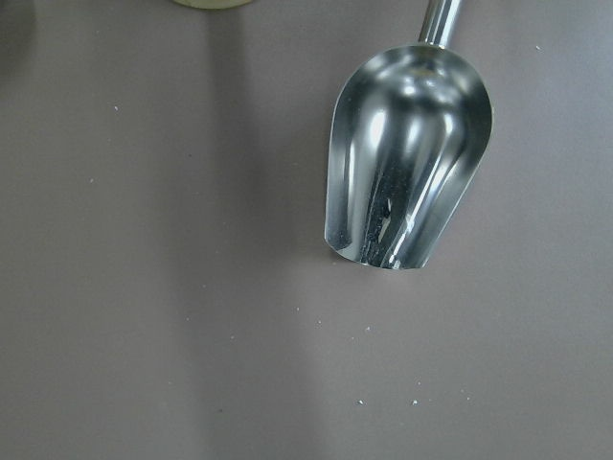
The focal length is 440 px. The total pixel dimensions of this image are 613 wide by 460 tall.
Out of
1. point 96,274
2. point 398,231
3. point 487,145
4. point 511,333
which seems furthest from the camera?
point 96,274

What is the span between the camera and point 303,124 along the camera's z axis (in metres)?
0.320

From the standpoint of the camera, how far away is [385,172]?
292 mm

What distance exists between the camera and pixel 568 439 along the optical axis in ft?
1.049

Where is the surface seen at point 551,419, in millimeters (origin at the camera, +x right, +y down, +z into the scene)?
(176, 138, 320)

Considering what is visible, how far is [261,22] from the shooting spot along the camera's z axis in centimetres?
31.6

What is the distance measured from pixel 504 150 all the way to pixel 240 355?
0.792 feet

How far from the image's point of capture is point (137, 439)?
0.345 meters

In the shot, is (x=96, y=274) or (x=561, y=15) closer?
(x=561, y=15)

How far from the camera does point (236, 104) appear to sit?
0.322m

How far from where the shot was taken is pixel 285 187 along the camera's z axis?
32.4 centimetres

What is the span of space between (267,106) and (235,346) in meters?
0.179

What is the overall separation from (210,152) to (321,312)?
144mm

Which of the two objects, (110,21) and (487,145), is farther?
(110,21)

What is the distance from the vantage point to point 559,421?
1.048 feet

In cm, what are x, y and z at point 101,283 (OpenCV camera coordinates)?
(-15.8, 4.2, 33.9)

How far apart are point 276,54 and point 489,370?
27.5cm

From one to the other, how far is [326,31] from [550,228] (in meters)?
0.210

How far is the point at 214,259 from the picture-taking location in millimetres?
331

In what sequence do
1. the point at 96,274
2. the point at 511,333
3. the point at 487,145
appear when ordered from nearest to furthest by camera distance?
1. the point at 487,145
2. the point at 511,333
3. the point at 96,274

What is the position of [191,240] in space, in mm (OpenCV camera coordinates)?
(-87, 9, 331)

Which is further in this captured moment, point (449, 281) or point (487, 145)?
point (449, 281)

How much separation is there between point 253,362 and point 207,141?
0.553 feet
